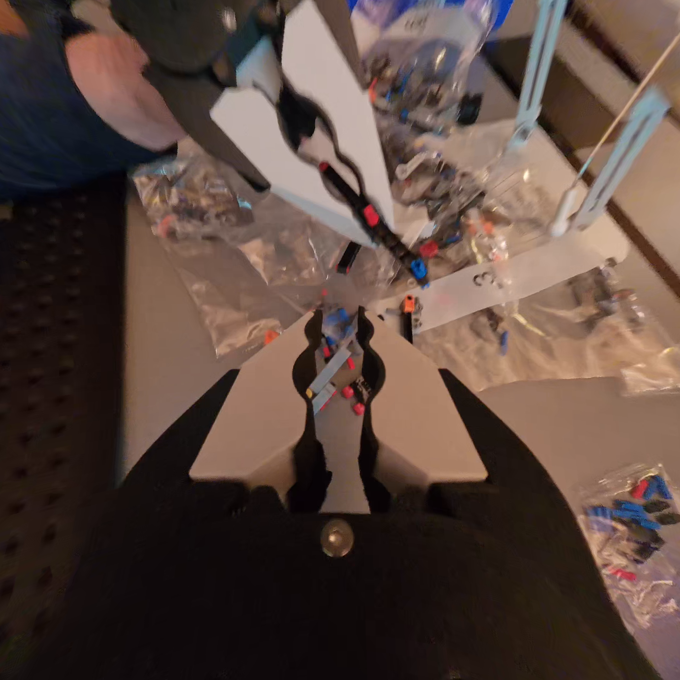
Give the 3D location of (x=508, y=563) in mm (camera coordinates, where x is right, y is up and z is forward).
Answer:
(28, -36, 47)

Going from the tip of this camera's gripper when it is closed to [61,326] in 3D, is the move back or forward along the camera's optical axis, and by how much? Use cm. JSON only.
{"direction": "forward", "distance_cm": 7.6}

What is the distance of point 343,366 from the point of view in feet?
0.797

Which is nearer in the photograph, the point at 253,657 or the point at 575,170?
the point at 253,657

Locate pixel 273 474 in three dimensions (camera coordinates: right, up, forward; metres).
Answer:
(-0.015, -0.031, 0.066)

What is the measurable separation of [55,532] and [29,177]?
29.1cm

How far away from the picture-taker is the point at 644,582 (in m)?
0.188

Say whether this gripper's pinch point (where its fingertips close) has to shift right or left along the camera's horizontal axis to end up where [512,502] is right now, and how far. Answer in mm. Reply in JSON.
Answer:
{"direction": "right", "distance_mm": 35}

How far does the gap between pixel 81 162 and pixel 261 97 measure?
230 mm

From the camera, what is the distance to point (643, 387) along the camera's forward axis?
0.226 metres

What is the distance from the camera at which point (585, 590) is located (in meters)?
0.047

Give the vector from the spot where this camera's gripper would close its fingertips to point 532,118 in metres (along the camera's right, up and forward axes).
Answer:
(0.212, 0.231, 0.164)

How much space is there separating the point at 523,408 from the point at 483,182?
0.697ft

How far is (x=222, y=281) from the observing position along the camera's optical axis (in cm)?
27.2

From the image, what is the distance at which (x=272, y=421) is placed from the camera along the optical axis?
76 mm

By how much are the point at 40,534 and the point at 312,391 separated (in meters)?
0.186

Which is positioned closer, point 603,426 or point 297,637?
point 297,637

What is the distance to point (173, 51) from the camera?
0.125 m

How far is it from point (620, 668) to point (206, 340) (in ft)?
0.872

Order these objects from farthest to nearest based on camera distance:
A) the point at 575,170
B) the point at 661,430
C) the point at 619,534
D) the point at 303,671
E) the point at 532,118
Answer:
the point at 575,170 → the point at 532,118 → the point at 661,430 → the point at 619,534 → the point at 303,671

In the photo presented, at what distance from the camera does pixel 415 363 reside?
3.80 inches

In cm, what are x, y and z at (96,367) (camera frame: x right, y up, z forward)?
(-18.8, -2.2, 22.1)

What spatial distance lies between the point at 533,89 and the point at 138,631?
0.447 m

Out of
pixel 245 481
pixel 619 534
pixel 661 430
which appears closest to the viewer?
pixel 245 481

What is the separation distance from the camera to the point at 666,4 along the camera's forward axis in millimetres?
128

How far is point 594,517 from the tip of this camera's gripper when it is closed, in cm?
23.4
